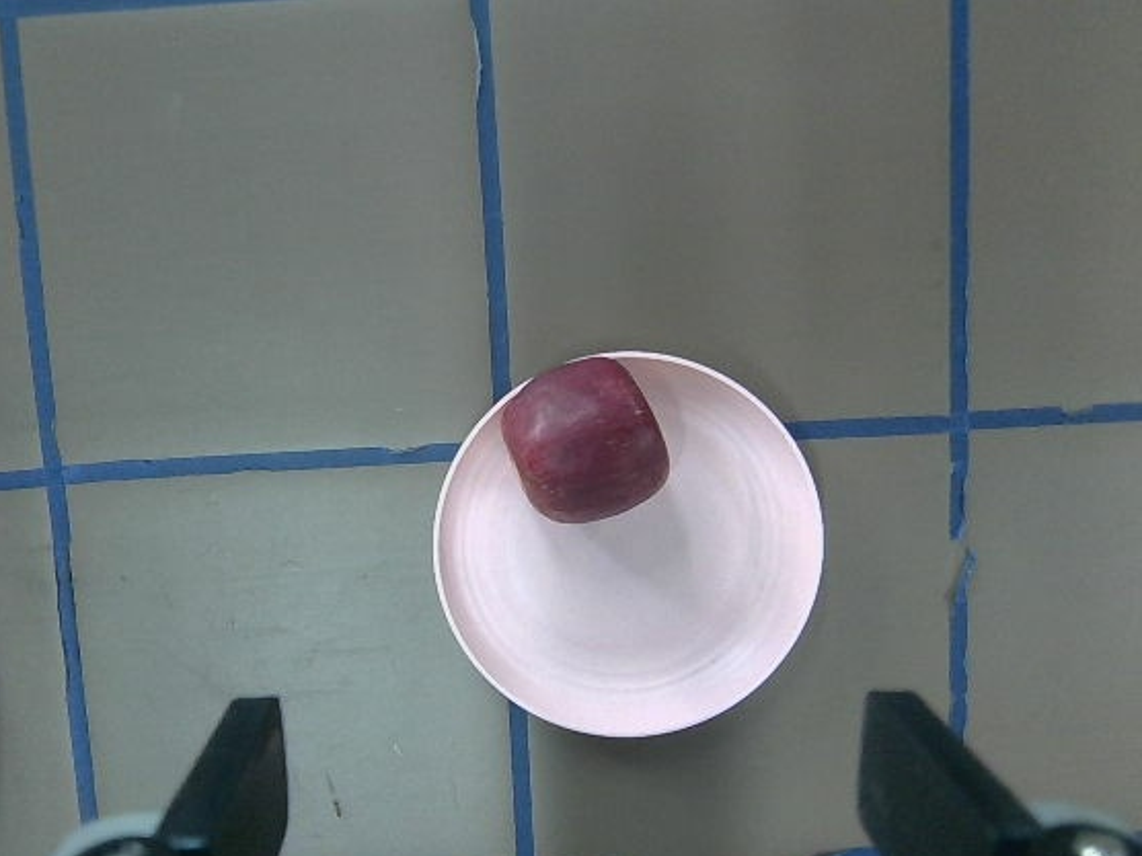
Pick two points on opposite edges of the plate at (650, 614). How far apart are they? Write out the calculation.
Physical size ≈ 19.8 cm
Edges: (446, 613), (813, 480)
Size in pixels = √((813 - 446)² + (613 - 480)²) = 390 px
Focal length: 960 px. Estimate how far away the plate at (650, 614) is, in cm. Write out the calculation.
Distance = focal length × physical size / size in pixels = 960 × 19.8 / 390 = 48.7 cm
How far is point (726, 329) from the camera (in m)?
0.502
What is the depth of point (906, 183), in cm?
49.4
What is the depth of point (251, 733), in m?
0.129
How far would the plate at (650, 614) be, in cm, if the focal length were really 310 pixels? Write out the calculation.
Distance = focal length × physical size / size in pixels = 310 × 19.8 / 390 = 15.7 cm
